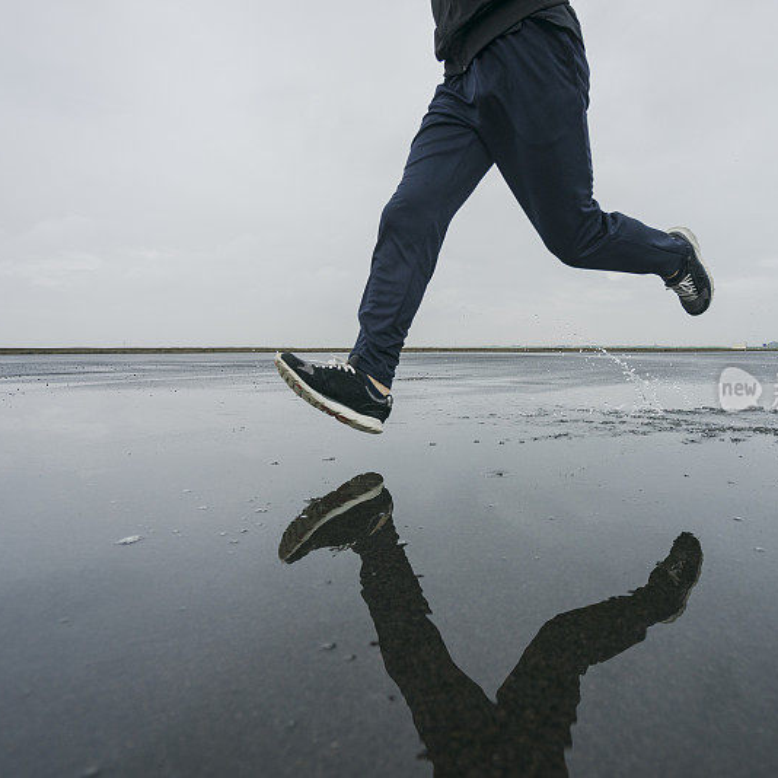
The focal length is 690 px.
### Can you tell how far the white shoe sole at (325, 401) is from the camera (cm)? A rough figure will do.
It's about 150 cm away.

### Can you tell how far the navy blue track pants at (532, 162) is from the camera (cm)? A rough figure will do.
It's about 149 cm away.

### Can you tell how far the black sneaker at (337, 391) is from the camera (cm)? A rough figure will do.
It's about 151 cm away.

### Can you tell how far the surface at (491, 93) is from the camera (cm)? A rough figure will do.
It's about 143 cm away.

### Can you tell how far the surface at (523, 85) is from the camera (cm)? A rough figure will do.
It's about 142 cm away.

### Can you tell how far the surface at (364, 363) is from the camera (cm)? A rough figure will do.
It's about 156 cm away.

